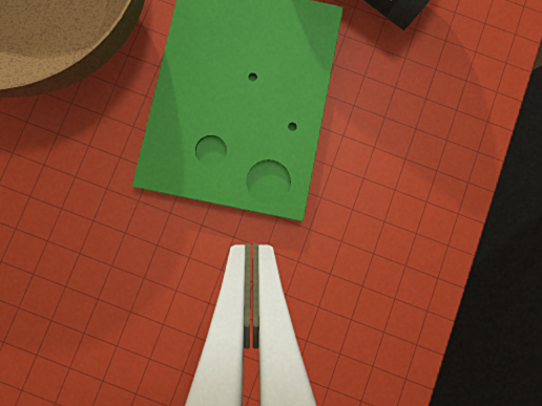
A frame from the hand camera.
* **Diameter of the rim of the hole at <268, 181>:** 3 cm
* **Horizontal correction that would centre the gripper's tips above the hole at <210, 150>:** 6 cm
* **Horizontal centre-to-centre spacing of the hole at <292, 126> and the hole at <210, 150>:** 6 cm
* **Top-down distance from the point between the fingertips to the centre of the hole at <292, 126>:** 8 cm
